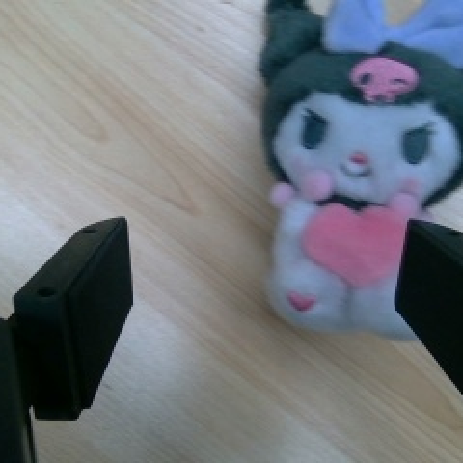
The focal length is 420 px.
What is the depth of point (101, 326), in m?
0.081
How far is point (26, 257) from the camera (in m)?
0.176
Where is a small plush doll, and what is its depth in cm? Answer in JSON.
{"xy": [382, 89], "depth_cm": 12.8}
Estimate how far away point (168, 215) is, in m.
0.175
